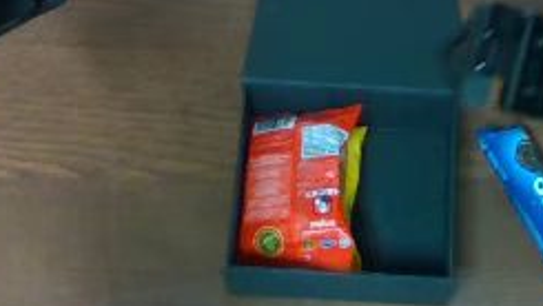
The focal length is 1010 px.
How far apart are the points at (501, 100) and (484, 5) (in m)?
0.061
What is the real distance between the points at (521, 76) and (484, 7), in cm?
5.0
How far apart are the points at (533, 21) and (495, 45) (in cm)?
2.9
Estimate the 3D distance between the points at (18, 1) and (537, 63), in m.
0.334
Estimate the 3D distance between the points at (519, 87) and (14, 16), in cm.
32.7
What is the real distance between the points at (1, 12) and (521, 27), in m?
0.333
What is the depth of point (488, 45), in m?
0.642
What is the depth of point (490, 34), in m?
0.640
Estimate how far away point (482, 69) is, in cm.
64.4
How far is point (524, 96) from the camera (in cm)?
63.8
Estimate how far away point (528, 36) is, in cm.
62.9
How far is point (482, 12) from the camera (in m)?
0.641
